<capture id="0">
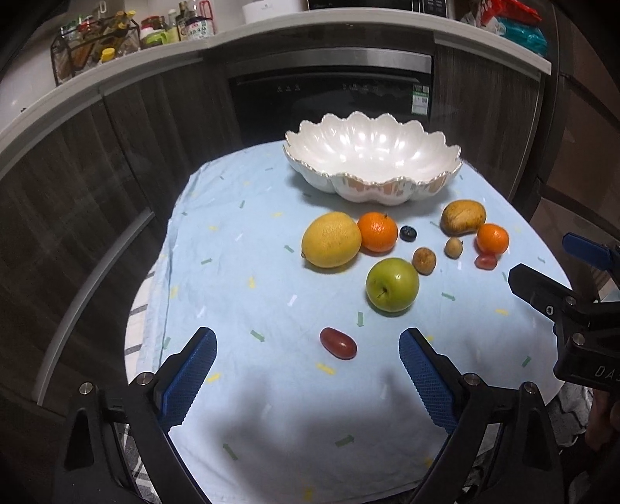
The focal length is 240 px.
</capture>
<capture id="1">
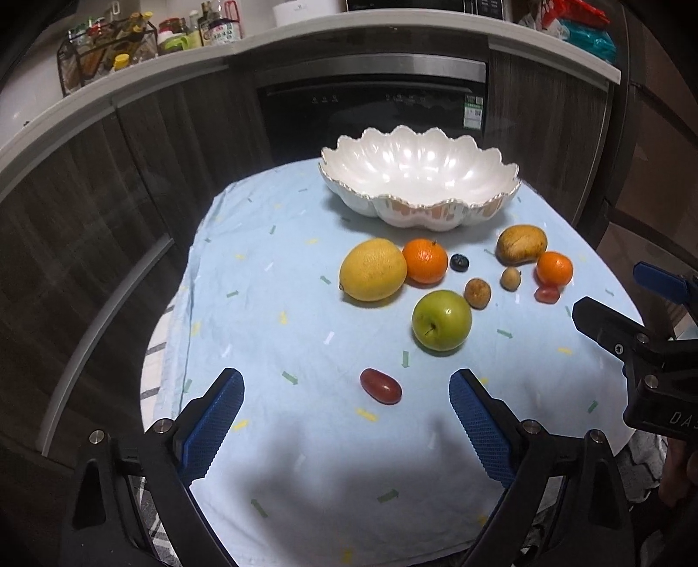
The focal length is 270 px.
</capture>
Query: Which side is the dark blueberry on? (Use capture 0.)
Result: Right.
